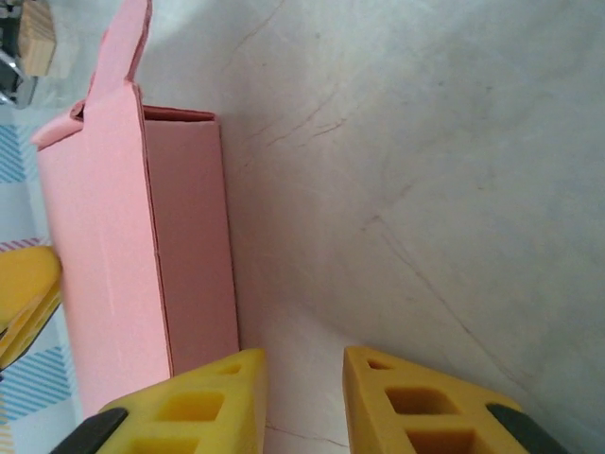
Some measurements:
please estimate depth for the point at (458, 39)
About 6.4 cm.
Between the point at (412, 395) and the point at (458, 39), how far is it?
Roughly 6.6 cm in a straight line.
Please tell me the depth of the point at (276, 56) as seen from the camera.
It's roughly 9.9 cm from the lens.
Which one is more in the foreground, the point at (257, 379) or the point at (222, 325)?
The point at (257, 379) is closer to the camera.
